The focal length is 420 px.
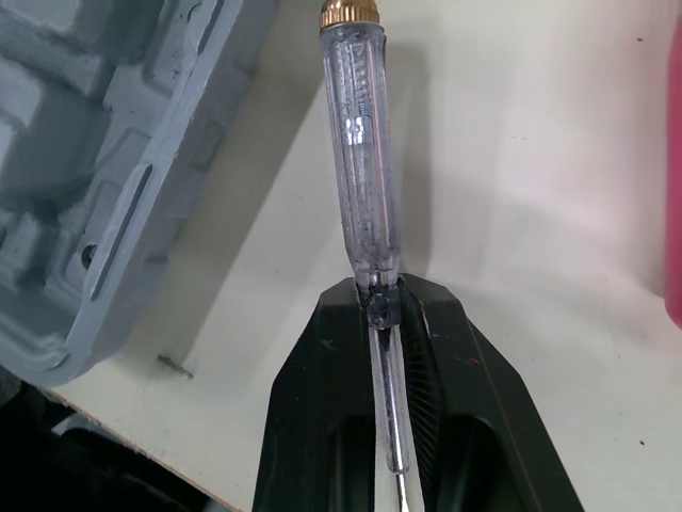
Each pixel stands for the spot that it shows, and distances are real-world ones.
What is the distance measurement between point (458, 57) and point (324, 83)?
0.031m

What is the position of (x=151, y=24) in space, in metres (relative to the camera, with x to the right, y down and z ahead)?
(-0.048, -0.059, 0.105)

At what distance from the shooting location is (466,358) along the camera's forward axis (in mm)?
67

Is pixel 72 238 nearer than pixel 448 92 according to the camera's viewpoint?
No

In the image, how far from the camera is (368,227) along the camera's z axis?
0.091 metres

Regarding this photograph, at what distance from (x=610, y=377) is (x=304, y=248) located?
0.075 meters

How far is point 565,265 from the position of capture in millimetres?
92

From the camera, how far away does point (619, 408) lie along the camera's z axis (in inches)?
3.61

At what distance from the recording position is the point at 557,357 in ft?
0.308

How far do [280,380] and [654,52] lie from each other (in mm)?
98

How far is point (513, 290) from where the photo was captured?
0.095 metres

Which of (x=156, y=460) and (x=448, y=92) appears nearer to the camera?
(x=448, y=92)

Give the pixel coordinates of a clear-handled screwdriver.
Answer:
(359, 160)

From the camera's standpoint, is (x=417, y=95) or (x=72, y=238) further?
(x=72, y=238)

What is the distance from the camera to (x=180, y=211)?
101mm

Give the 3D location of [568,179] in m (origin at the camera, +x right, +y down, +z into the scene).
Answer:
(0.049, -0.017, 0.091)

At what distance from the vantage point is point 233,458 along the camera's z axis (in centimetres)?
11.1

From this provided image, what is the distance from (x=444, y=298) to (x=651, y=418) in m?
0.055
